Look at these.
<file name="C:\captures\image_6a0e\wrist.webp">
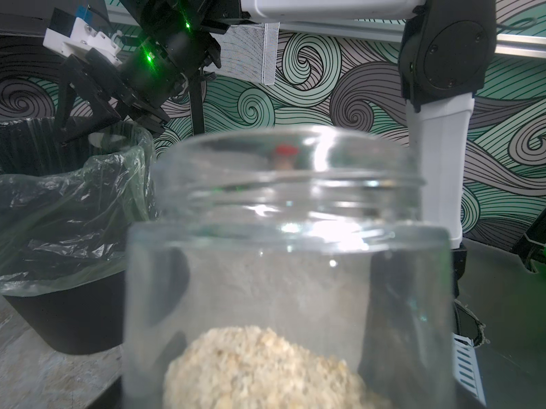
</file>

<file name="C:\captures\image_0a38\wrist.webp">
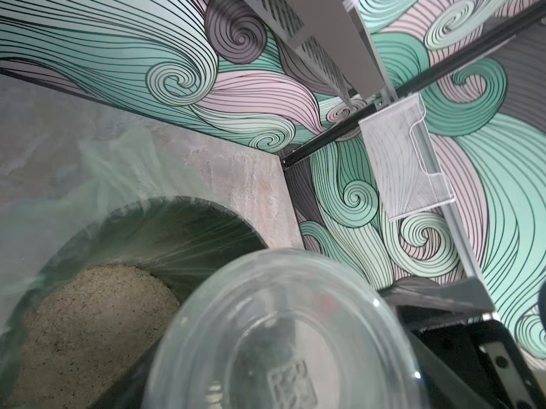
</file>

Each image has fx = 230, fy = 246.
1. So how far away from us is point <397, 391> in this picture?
7 centimetres
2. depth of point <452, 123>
57 centimetres
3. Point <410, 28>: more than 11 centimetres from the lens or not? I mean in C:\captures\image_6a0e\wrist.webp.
yes
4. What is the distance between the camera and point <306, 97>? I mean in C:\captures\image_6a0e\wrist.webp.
66 centimetres
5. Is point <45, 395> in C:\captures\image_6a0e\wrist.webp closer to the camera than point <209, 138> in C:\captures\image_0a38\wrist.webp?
yes
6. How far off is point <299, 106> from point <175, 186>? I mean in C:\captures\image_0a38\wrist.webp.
51 centimetres
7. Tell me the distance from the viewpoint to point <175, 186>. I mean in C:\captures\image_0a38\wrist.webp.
18 centimetres
